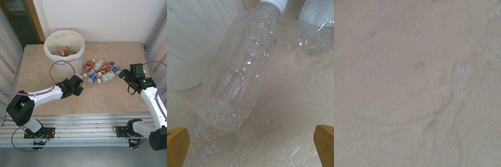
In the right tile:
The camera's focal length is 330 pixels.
[request] Distance, point column 339, row 2 to point column 383, row 14? In cm, please. Leave out the unit.
[reply] 4.5
[request] I'm checking: point column 389, row 80 further than 20 centimeters from the camera? (yes/no)
[reply] yes
[request] I need to know: is point column 383, row 82 over 20 centimeters from the camera? (yes/no)
[reply] yes
[request] Checking: how far is point column 362, row 3 from my camera right now? In cm, please. Leave out the unit.
[reply] 28.7
[request] What's the z-distance of point column 425, row 141 from the camera? In cm, please. Leave out the unit.
[reply] 28.1
[request] Is point column 360, row 27 more distant from the camera than 20 centimeters? (yes/no)
[reply] yes
[request] What's the length of the vector from point column 362, row 3 to point column 383, row 82? In cm, please. Leave out the unit.
[reply] 7.3
[request] From the camera, how far is point column 339, row 2? In cm, please. Leave out the unit.
[reply] 29.2
